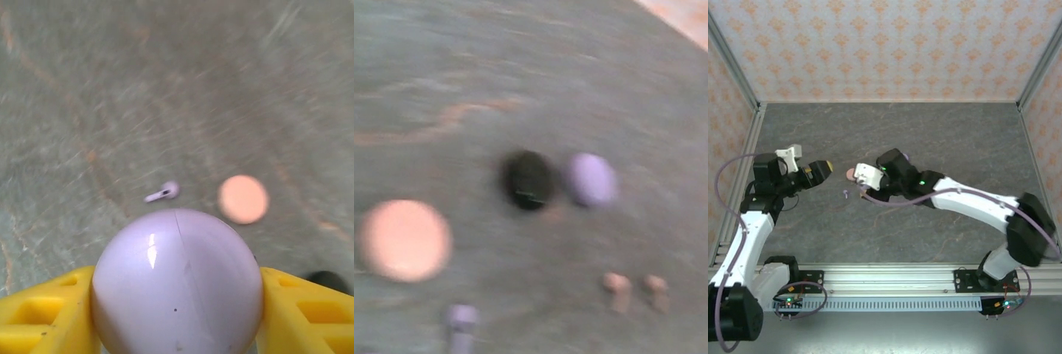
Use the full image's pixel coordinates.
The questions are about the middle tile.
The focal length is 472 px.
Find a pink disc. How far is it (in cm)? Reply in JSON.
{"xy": [404, 238], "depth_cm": 26.9}
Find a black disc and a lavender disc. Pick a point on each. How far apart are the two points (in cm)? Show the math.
Black disc: pixel (529, 180), depth ≈ 35.9 cm
Lavender disc: pixel (592, 180), depth ≈ 41.6 cm
Difference across the image ≈ 5.3 cm
Depth difference = 41.6 − 35.9 = 5.7 cm
Total distance = √(difference across the image² + depth difference²) = √(5.3² + 5.7²) = 7.8 cm
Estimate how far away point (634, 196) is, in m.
0.491
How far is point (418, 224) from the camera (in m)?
0.279
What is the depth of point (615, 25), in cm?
58.7
